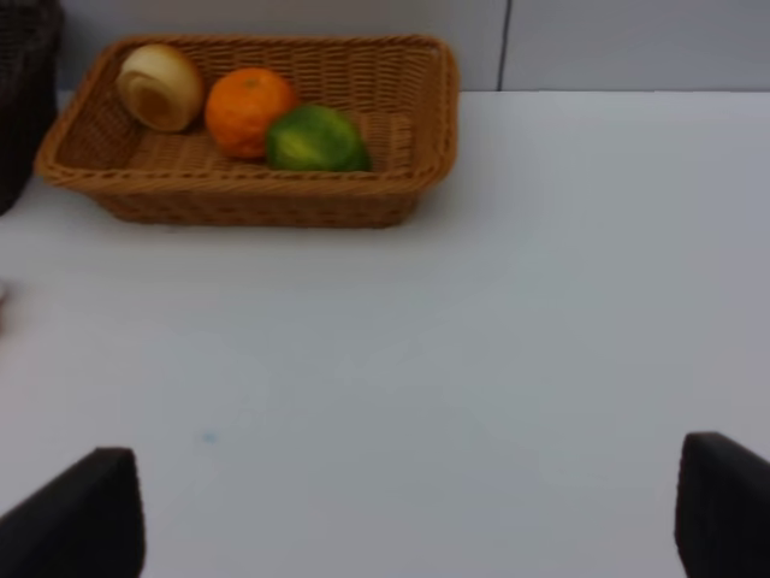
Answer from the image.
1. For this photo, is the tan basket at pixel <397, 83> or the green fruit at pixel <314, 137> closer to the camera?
It looks like the green fruit is nearer.
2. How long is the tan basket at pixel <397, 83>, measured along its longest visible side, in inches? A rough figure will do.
That's around 12 in.
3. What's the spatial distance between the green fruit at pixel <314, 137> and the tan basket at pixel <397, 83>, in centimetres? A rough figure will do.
~14 cm
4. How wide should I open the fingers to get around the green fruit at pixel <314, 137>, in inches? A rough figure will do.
It's about 3 in across.
